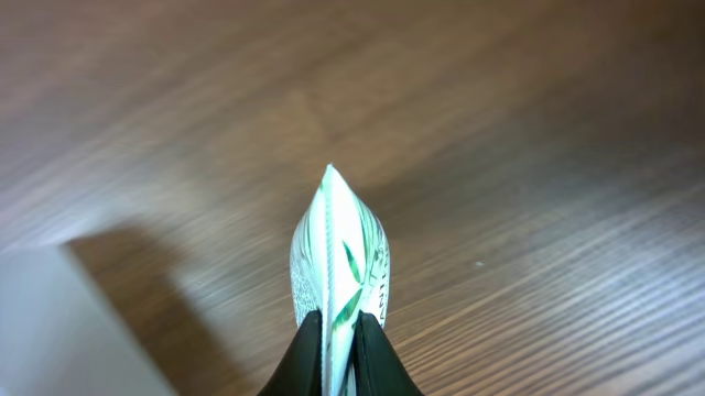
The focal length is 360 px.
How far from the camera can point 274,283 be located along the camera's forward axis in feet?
0.958

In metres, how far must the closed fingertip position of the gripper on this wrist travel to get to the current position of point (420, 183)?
0.201

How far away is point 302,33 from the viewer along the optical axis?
0.282 meters

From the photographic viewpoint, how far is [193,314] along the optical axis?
0.973ft

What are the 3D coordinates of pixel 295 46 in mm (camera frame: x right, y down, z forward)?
(-42, -119, 283)

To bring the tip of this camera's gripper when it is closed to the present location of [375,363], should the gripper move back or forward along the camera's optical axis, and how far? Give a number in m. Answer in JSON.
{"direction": "back", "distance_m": 0.030}

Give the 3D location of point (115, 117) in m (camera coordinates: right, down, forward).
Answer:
(-0.193, -0.066, 0.292)

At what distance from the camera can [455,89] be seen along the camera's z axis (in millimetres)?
278

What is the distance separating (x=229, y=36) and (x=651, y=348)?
41.6 cm

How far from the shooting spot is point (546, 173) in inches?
10.92

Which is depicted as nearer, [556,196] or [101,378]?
[556,196]

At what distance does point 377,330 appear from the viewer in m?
0.079

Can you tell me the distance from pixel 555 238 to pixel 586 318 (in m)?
0.069

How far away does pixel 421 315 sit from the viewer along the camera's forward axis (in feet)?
0.942

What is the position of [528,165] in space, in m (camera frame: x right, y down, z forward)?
(0.140, -0.024, 0.278)

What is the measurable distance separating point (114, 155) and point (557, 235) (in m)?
0.365

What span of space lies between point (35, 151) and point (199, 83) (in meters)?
0.153

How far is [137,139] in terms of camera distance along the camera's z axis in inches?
11.51

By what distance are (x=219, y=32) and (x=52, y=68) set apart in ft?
0.475

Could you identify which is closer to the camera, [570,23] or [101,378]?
[570,23]

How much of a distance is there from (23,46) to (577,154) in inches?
17.98

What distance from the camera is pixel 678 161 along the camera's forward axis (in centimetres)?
27.2

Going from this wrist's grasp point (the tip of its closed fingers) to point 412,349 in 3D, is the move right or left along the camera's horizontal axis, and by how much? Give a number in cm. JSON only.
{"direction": "right", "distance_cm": 5.2}

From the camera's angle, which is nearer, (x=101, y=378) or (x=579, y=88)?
(x=579, y=88)

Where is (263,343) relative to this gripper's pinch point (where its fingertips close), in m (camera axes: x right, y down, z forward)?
(-0.070, 0.087, 0.200)
